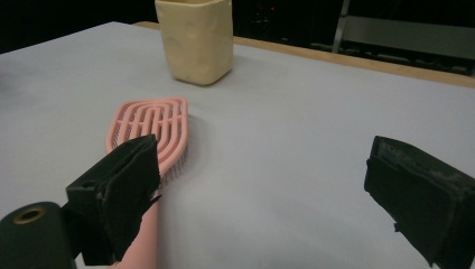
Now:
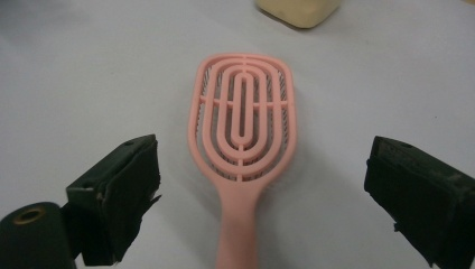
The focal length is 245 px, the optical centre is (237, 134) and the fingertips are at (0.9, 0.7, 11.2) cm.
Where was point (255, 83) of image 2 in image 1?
[162, 111]
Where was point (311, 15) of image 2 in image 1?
[208, 73]
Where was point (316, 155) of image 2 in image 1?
[215, 154]
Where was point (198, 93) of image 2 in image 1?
[116, 119]
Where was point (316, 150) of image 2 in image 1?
[215, 152]
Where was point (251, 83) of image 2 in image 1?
[158, 111]
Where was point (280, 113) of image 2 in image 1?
[176, 123]
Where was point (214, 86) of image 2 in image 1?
[129, 116]
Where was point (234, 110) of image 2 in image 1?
[144, 127]
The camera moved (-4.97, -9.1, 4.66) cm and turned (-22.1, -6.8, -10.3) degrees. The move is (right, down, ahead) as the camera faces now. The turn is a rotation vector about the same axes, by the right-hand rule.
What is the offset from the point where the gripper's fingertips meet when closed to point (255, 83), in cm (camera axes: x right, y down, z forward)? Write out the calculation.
Same point in image 1: (162, 111)
Lens distortion: small
Corrected for the turn = (162, 111) rotated by (22.1, 6.8, 10.3) degrees = (200, -3)
Disparity in y = -3 - 83 = -86 px
Pixels from centre = -3 - 134 = -137 px
Depth = (focal length * move down - pixels from centre * move ahead) / disparity = (245 * (-9.1) - (-137) * 4.66) / (-86) = (-2229.5 - (-638.42)) / (-86) = -1591.08 / (-86) = 18.5 cm
Right of the camera = (x - centre x) * depth / focal length = (255 - 237) * 18.5 / 245 = 1.4 cm
Down from the camera = (y - centre y) * depth / focal length = (83 - 134) * 18.5 / 245 = -3.9 cm
Offset = (right, down, depth) - fingertips = (1.4, -3.9, 18.5) - (0.9, 0.7, 11.2) = (0.5, -4.6, 7.3) cm
Between the fingers? no
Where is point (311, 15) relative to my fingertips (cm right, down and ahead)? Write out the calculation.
Same point in image 1: (208, 73)
Lens distortion: small
Corrected for the turn = (208, 73) rotated by (22.1, 6.8, 10.3) degrees = (258, -46)
Disparity in y = -46 - 15 = -61 px
Pixels from centre = -46 - 134 = -180 px
Depth = (focal length * move down - pixels from centre * move ahead) / disparity = (245 * (-9.1) - (-180) * 4.66) / (-61) = (-2229.5 - (-838.8)) / (-61) = -1390.7 / (-61) = 22.8 cm
Right of the camera ~ 7.0 cm
Down from the camera ~ -11.2 cm
Offset = (right, down, depth) - fingertips = (7.0, -11.2, 22.8) - (0.9, 0.7, 11.2) = (6.1, -11.9, 11.6) cm
Between the fingers? no
